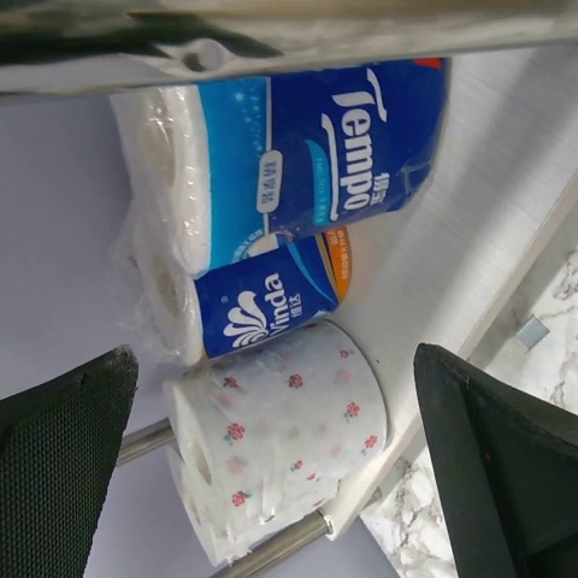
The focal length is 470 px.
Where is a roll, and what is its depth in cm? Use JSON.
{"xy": [248, 301], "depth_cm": 25.4}
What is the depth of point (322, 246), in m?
0.273
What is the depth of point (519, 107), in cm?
17.0
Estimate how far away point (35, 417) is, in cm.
9.0
